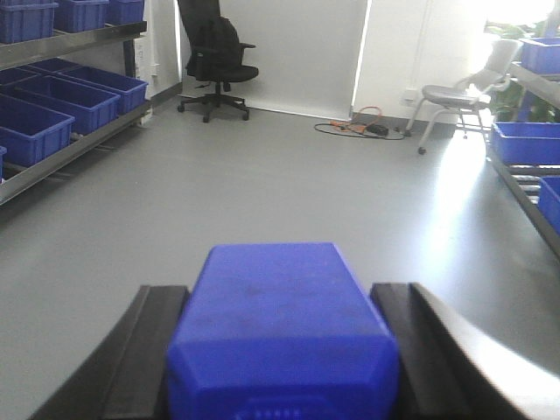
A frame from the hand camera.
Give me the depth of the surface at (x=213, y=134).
Around 126.2 in

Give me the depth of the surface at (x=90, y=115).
Around 92.1 in

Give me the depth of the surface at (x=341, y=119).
Around 146.9 in

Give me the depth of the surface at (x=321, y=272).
Around 4.0 in

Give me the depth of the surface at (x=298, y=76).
Around 144.9 in

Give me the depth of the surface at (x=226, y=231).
Around 80.3 in

